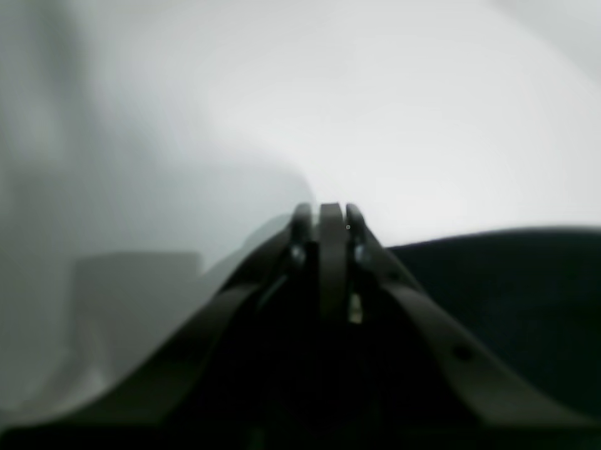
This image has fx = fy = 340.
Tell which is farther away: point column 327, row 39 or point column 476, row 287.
Point column 327, row 39

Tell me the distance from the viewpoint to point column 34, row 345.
0.132 m

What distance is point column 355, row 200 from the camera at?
0.126 m

